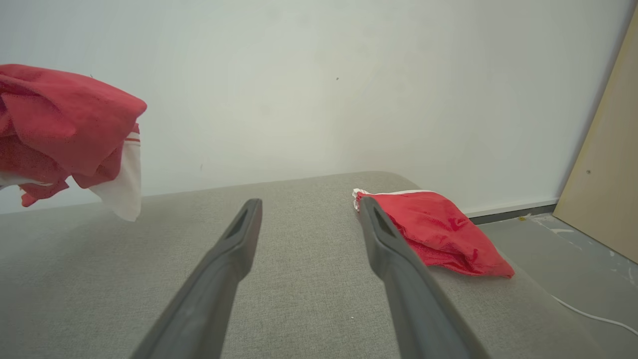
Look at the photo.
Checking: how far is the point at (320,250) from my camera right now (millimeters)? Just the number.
320
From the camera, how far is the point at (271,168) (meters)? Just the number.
0.689
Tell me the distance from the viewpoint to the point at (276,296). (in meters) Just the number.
0.263
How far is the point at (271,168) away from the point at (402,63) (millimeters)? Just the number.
445
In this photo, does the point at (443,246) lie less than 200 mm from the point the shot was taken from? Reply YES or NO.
NO
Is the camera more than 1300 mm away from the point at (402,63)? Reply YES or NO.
NO
